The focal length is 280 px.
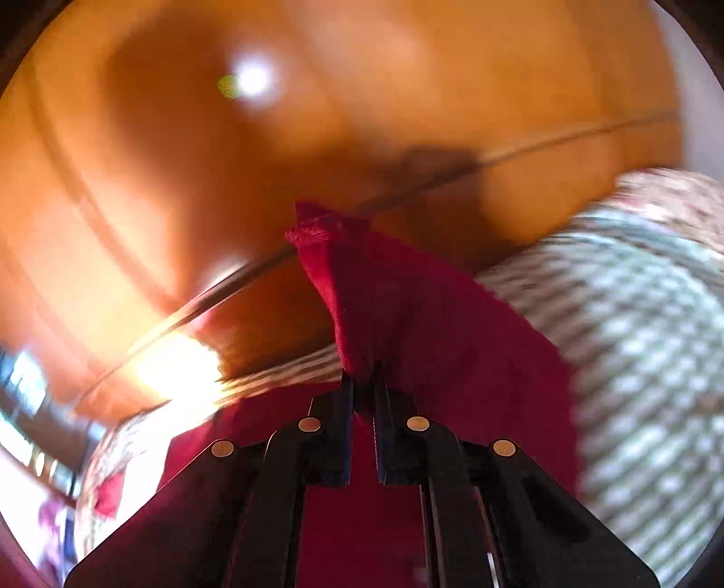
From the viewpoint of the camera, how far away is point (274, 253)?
1.183ft

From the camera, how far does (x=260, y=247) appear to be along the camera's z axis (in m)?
0.35

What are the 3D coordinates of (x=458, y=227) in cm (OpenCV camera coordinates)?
(13.6, -10.7, 37.3)

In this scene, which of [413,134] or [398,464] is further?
[413,134]

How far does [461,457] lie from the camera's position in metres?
0.06

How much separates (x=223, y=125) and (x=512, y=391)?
14.83 inches

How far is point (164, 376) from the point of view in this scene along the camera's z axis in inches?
18.59

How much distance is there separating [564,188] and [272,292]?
49.6 cm

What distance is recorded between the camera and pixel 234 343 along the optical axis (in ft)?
1.48

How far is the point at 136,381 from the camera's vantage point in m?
0.47

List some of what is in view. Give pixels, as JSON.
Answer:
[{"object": "floral pillow", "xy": [669, 190]}]

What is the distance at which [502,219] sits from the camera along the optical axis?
369 mm

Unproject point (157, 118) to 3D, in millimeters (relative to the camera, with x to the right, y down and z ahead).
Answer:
(-234, -209, 197)

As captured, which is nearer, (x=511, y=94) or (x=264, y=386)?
(x=511, y=94)

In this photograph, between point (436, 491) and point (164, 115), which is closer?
point (436, 491)

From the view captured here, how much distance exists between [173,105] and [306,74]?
0.15m

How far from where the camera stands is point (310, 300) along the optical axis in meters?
0.42

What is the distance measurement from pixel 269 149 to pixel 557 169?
41.5 cm
